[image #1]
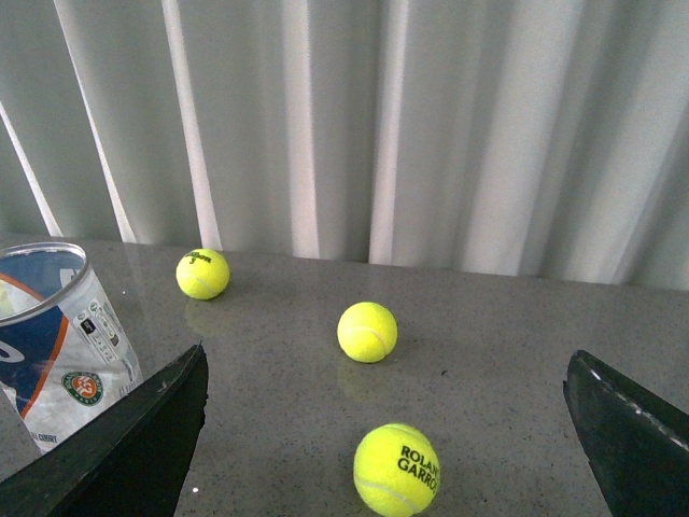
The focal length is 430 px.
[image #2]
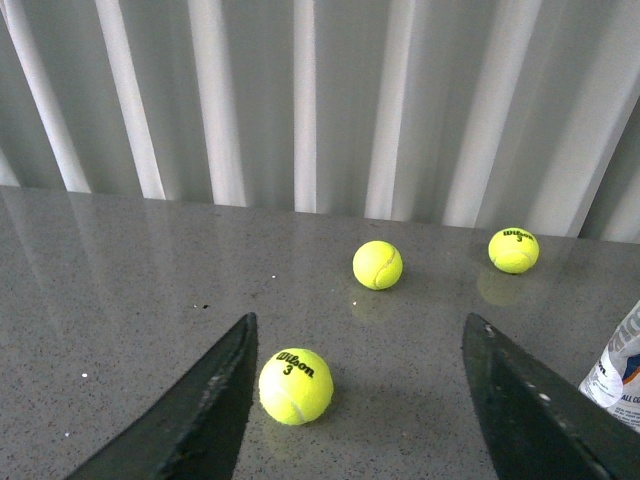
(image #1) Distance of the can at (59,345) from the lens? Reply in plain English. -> The camera is separated from the can at (59,345) by 10.3 in.
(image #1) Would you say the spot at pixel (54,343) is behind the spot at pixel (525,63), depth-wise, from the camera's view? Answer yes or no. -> no
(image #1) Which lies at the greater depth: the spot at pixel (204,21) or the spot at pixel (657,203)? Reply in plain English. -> Looking at the spot at pixel (204,21) and the spot at pixel (657,203), the one further back is the spot at pixel (657,203).
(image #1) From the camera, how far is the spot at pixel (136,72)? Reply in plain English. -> Seen from the camera, the spot at pixel (136,72) lies at a depth of 23.2 in.
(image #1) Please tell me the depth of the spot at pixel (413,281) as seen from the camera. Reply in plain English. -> Looking through the camera, the spot at pixel (413,281) is about 25.3 in away.
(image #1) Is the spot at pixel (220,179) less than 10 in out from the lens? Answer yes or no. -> no
